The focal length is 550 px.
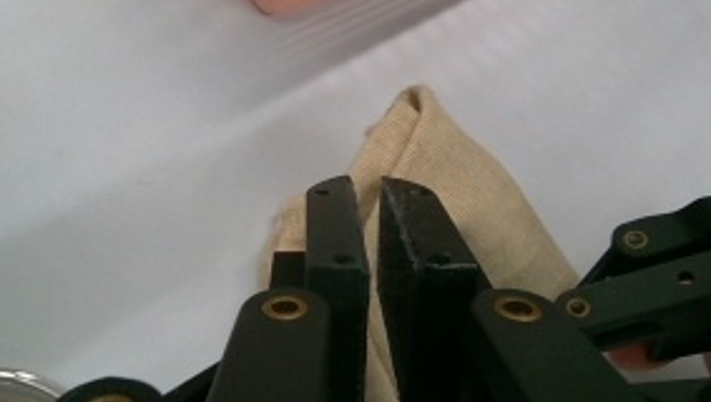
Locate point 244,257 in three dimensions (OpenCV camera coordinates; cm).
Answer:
(-3.3, 1.7, 15.8)

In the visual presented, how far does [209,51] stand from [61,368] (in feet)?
0.364

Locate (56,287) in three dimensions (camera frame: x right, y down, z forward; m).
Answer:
(-0.076, 0.022, 0.133)

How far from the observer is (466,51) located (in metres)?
0.241

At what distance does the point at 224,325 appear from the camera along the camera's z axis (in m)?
0.147

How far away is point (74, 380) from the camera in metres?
0.126

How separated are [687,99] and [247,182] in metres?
0.249

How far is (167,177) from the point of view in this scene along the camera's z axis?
0.519 feet

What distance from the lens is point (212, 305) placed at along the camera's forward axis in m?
0.148

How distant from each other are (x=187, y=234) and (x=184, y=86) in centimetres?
5.2

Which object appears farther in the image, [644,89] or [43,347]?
[644,89]

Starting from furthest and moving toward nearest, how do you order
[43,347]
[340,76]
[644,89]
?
[644,89] → [340,76] → [43,347]

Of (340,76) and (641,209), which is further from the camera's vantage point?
(641,209)

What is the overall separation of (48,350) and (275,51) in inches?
4.84

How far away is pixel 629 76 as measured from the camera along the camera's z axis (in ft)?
0.941

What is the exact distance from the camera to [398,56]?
222 mm

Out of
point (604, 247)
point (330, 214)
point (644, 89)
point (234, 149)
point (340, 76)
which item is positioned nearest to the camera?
point (330, 214)

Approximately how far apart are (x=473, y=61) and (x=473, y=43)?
0.40 inches

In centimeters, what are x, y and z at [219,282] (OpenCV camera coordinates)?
(-3.9, 2.3, 15.2)

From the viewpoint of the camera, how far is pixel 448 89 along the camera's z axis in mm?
226

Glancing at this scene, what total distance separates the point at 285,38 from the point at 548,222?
0.123 metres

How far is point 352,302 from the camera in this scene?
0.211 feet

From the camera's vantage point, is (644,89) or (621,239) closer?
(621,239)
